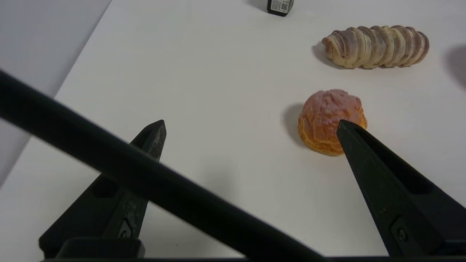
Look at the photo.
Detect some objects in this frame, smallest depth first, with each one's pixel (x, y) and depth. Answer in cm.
round brown bread bun: [320, 117]; 24.2 cm
striped brown bread roll: [375, 46]; 32.8 cm

